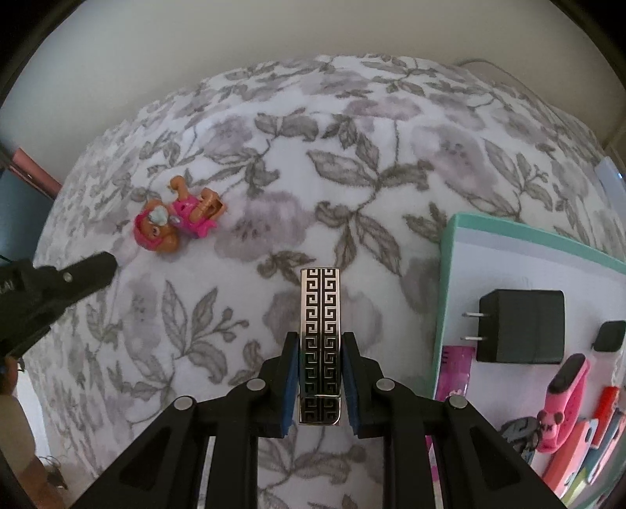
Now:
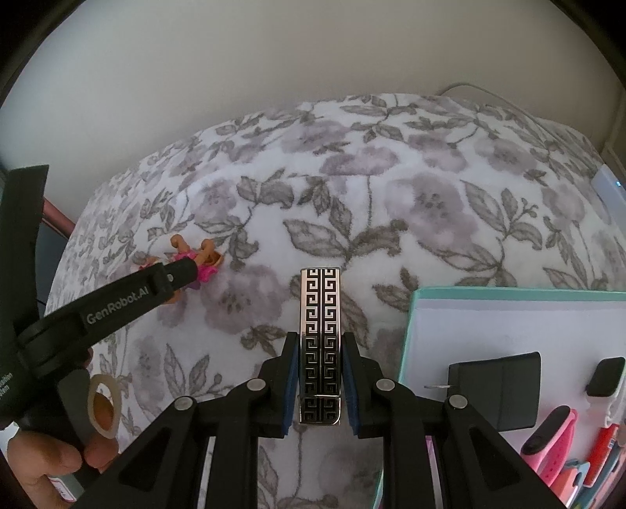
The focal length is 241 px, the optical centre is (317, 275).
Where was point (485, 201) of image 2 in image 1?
[503, 159]
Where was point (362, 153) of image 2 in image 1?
[385, 101]
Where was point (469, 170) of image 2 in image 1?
[487, 131]
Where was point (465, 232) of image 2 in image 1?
[486, 181]
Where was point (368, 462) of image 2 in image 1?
hidden
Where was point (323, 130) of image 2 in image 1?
[344, 79]
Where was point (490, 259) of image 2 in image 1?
[509, 208]
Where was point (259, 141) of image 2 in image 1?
[276, 85]
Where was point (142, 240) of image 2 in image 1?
[141, 178]
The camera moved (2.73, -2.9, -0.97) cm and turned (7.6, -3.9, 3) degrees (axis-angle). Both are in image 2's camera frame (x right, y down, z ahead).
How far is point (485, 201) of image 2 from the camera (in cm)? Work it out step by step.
In image 1: (503, 159)
Lens distortion: too large to triangulate
Depth ≈ 15.4 cm
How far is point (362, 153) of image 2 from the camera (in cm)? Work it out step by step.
In image 1: (385, 101)
Lens distortion: too large to triangulate
Depth ≈ 20.6 cm
